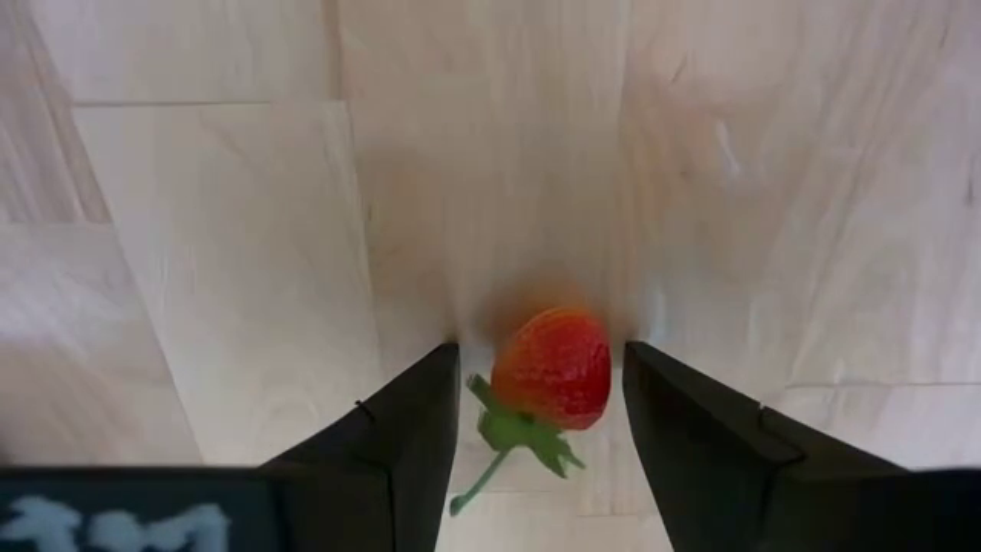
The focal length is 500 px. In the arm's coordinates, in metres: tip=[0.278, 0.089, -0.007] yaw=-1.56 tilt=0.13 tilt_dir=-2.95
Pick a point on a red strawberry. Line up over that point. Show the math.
Red strawberry: pixel (543, 397)
Spot straight below the gripper: (540, 363)
Error right in the picture ≈ -0.002 m
Error up in the picture ≈ 0.004 m
Picture right, in the arm's axes = (cos(yaw), sin(yaw)) = (cos(-1.56), sin(-1.56)) = (0.011, -1.000)
Picture up, in the arm's axes = (-sin(yaw), cos(yaw)) = (1.000, 0.011)
Move = error right × picture right + error up × picture up = -0.002 × (0.011, -1.000) + 0.004 × (1.000, 0.011) = (0.004, 0.002) m
Goal = tip + move = (0.278, 0.089) + (0.004, 0.002) = (0.282, 0.091) m
Length of the move = √(0.004² + 0.002²) = 0.004 m
Lined up before moving (within 0.02 m)? 0.004 < 0.02, so yes
